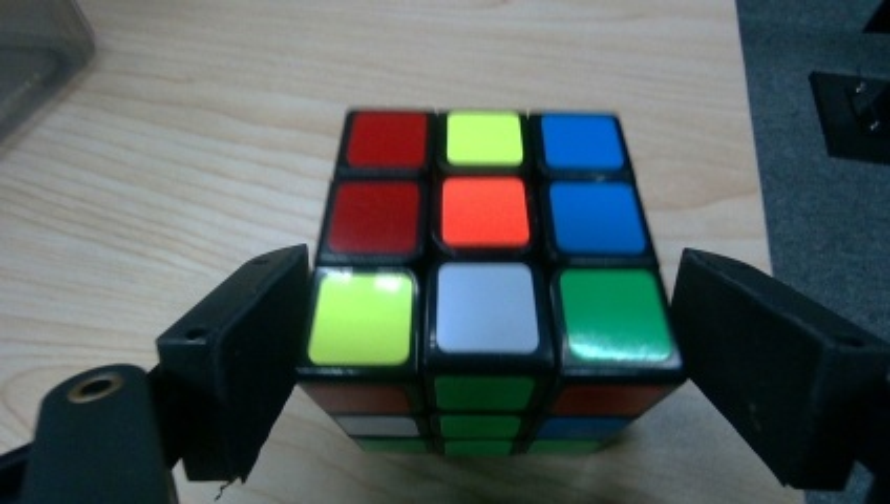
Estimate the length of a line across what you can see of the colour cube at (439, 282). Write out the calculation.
True span: about 4.9 cm
Edges: (315, 282), (660, 282)
Span in the image = 660 - 315 = 345 px
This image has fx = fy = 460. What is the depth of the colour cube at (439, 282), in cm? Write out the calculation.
Distance from the camera = focal length * true span / span in the image = 460 * 4.9 / 345 = 6.5 cm
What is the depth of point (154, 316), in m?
0.13
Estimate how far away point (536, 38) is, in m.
0.20
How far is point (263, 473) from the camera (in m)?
0.11
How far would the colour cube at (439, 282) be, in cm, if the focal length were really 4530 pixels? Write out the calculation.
Distance from the camera = focal length * true span / span in the image = 4530 * 4.9 / 345 = 64.3 cm
